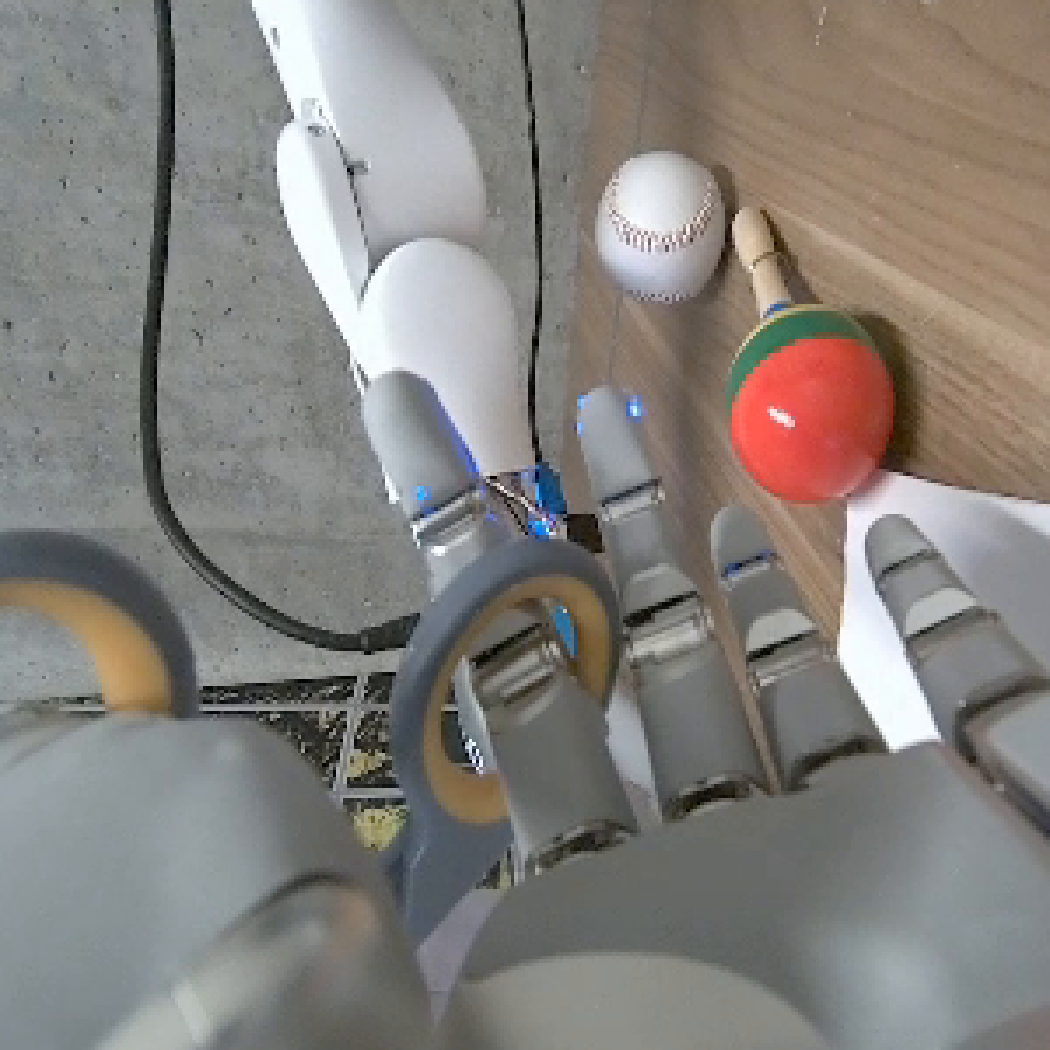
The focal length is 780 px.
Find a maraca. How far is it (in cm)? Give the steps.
Position in the image: (810, 379)
Edge pixels: (736, 355), (876, 355)
Apparent span = 876 − 736 = 140 px
Physical span ≈ 4.5 cm
Depth = focal length × physical span ÷ apparent span = 780 × 4.5 ÷ 140 = 25.1 cm
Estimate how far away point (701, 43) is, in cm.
46.8
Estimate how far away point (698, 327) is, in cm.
47.4
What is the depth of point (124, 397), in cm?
84.1
